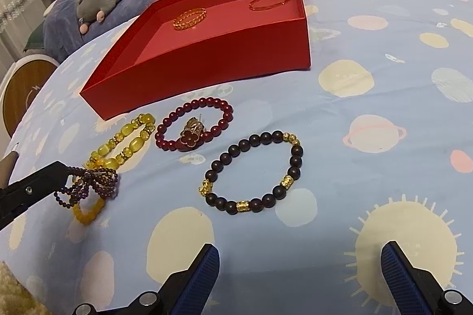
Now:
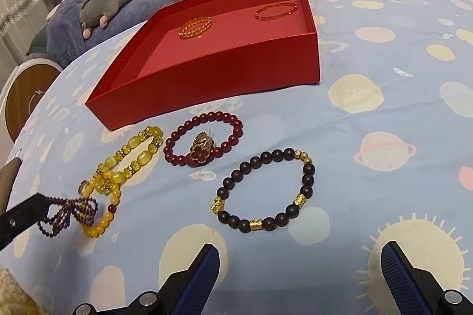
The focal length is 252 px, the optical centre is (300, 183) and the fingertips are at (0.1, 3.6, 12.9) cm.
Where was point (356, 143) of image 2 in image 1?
[345, 126]
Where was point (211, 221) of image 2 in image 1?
[199, 203]
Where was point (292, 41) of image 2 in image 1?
[281, 27]
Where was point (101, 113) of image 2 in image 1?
[95, 103]
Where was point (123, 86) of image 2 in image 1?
[116, 74]
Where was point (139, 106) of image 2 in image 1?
[132, 95]
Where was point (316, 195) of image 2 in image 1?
[304, 176]
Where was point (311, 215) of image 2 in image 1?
[299, 196]
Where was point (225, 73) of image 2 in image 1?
[216, 59]
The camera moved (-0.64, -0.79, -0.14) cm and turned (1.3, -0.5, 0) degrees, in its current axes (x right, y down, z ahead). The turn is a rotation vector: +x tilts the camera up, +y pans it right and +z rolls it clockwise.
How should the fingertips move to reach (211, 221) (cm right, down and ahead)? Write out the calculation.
Same point in image 1: (199, 203)
Lens distortion: too large to triangulate
Depth ≈ 15.7 cm
Right of the camera ≈ -5.8 cm
Down from the camera ≈ 2.5 cm
From the fingertips = (right, down, depth) − fingertips = (-5.8, 2.5, 15.7) − (0.1, 3.6, 12.9) = (-5.9, -1.1, 2.8) cm
Would closing now pinch that exact spot? no
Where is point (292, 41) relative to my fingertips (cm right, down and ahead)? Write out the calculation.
Same point in image 1: (281, 27)
Lens distortion: too large to triangulate
Depth ≈ 16.7 cm
Right of the camera ≈ -0.6 cm
Down from the camera ≈ -10.6 cm
From the fingertips = (right, down, depth) − fingertips = (-0.6, -10.6, 16.7) − (0.1, 3.6, 12.9) = (-0.7, -14.2, 3.8) cm
Would closing now pinch that exact spot? no
